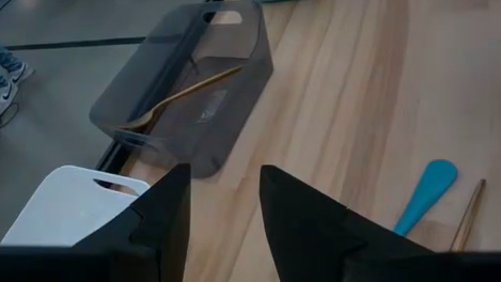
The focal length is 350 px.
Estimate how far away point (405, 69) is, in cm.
33.7
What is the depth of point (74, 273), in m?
0.034
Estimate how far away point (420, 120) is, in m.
0.298
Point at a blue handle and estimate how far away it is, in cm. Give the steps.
Location: (440, 172)
Endpoints: (399, 218), (451, 162)
Size in the image = √((451 - 399)² + (218 - 162)²) = 76 px
Actual size ≈ 6.0 cm
Distance = focal length · actual size / size in the image = 350 · 6.0 / 76 = 27.6 cm
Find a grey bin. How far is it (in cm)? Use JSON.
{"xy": [205, 40], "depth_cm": 48.1}
